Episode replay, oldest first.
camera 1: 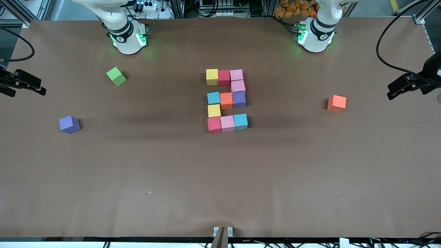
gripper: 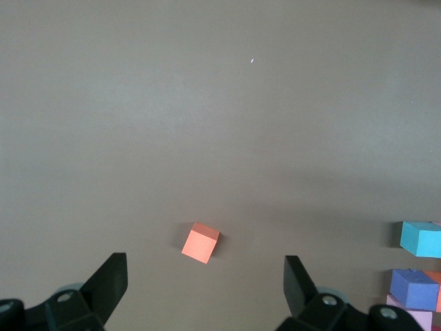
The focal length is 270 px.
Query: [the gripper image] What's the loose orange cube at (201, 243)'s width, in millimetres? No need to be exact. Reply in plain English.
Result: It measures about 64 mm.
